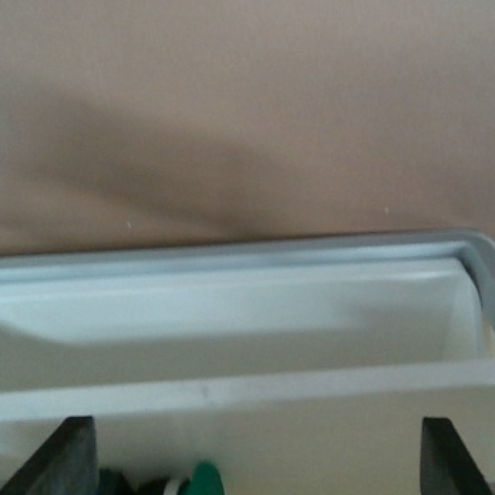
left or right from the fingertips to the topmost shallow white tray drawer at (206, 320)	left
TCP to the topmost shallow white tray drawer at (206, 320) along tool axis (centimetres)	11
Wrist-cam up/down from the gripper axis toward the topmost shallow white tray drawer at (206, 320)	up
